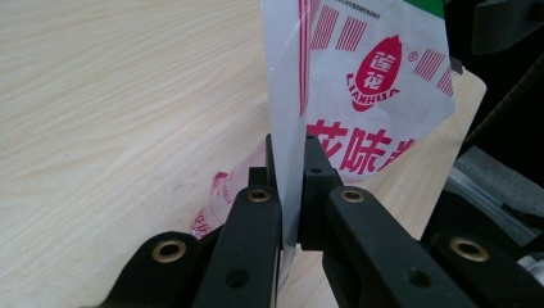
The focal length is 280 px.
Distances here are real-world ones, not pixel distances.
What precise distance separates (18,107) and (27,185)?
0.265ft

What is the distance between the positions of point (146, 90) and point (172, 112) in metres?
0.038

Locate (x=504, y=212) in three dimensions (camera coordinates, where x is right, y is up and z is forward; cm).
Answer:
(102.2, -25.6, 121.1)

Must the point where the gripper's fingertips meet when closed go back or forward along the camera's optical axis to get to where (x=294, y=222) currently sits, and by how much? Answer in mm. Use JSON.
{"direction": "back", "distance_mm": 28}

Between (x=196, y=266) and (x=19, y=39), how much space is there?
0.354m

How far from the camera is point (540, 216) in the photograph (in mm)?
1242

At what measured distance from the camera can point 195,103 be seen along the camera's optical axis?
28.4 cm

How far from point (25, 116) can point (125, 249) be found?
0.487ft

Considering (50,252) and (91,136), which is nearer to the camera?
(50,252)

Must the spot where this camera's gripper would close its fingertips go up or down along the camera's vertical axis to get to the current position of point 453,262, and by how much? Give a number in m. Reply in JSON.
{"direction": "down", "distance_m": 0.019}

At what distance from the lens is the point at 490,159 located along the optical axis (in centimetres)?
140.3

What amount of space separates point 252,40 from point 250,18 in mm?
58

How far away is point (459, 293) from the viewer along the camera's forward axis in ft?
0.149

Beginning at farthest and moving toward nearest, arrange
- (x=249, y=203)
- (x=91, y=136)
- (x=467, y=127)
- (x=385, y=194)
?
(x=467, y=127)
(x=385, y=194)
(x=91, y=136)
(x=249, y=203)

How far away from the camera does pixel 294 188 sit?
81mm

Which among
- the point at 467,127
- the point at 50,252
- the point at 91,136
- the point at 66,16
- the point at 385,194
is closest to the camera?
the point at 50,252

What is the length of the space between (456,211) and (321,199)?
1.241 feet

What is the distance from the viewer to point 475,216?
0.379m

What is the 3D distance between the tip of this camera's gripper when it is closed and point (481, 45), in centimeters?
9.4

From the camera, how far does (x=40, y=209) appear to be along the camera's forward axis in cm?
19.1

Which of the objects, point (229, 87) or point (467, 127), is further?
point (467, 127)

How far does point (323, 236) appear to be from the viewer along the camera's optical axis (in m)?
0.081

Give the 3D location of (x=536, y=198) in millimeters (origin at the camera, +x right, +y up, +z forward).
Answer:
(1255, -209, 1310)

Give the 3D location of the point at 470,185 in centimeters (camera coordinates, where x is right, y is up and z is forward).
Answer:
(90.6, -14.3, 126.2)

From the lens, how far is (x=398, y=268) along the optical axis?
0.166 ft

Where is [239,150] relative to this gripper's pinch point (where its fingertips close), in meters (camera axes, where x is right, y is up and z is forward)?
(-0.040, 0.005, 0.150)

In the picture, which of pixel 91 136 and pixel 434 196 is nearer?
pixel 91 136
